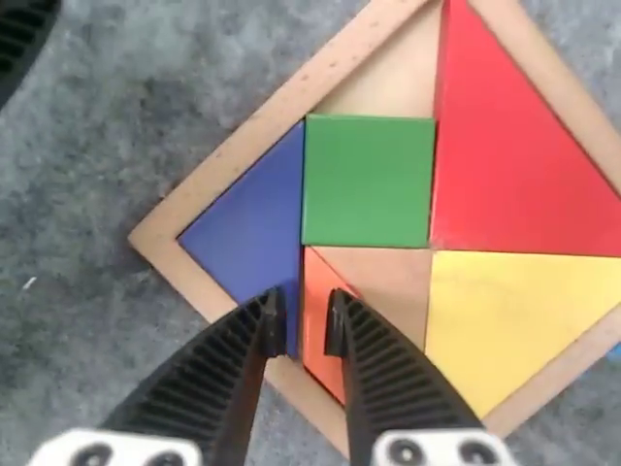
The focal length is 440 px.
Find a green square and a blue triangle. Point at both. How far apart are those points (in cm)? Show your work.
Green square: at (369, 179), depth ≈ 12.4 cm
Blue triangle: at (257, 234), depth ≈ 12.7 cm
Offset across the image ≈ 3.5 cm
Depth offset = 12.7 - 12.4 = 0.3 cm
Total distance = √(offset across the image² + depth offset²) = √(3.5² + 0.3²) = 3.5 cm
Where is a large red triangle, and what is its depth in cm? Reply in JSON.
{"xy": [514, 165], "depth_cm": 12.3}
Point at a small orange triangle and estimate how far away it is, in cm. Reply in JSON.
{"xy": [320, 325], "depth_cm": 12.9}
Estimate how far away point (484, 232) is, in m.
0.125
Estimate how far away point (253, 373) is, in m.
0.101
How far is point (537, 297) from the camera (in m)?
0.128
